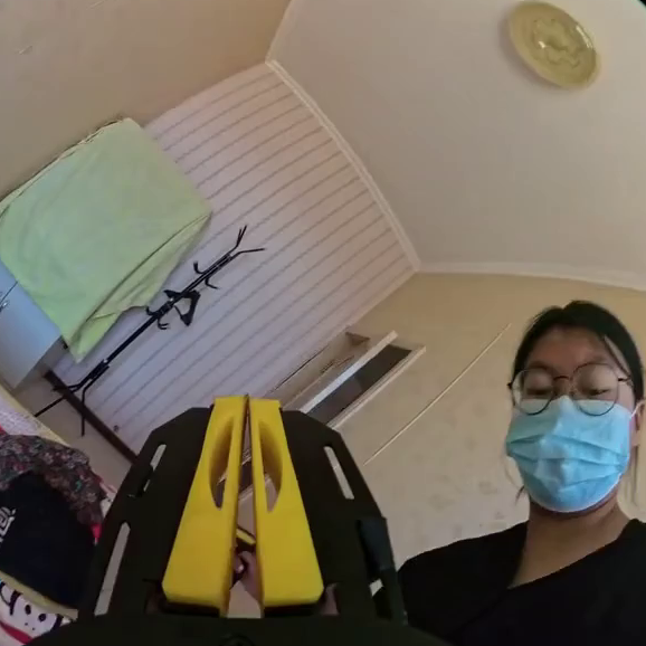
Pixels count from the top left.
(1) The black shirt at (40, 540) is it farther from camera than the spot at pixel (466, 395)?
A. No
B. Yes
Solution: A. No
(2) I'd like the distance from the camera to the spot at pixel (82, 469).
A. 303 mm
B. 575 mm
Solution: B. 575 mm
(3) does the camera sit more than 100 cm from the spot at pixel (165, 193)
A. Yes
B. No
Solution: A. Yes
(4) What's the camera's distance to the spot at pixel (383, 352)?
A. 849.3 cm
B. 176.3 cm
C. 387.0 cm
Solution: B. 176.3 cm
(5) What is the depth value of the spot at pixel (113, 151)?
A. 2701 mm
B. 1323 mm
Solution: B. 1323 mm
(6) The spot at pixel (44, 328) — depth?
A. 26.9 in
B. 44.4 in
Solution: B. 44.4 in
